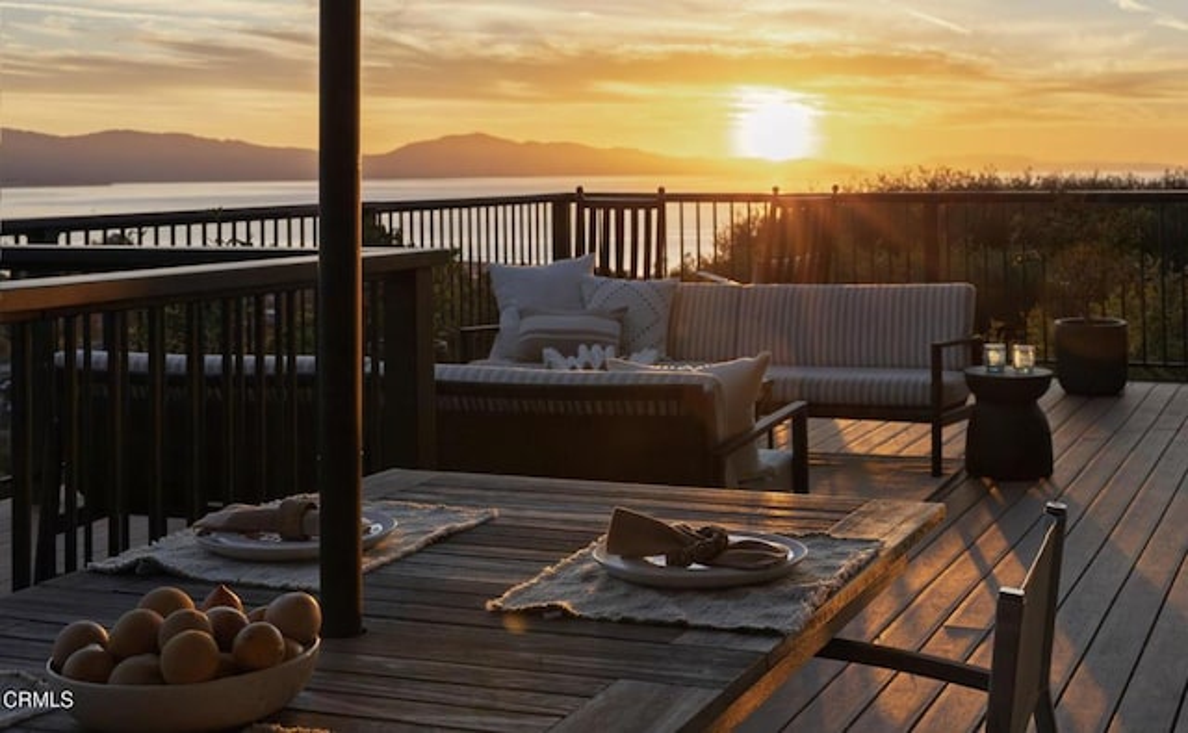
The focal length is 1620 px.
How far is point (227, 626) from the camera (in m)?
1.356
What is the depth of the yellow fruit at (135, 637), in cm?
133.0
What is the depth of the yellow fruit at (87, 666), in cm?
131.2
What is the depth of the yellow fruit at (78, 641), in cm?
135.3
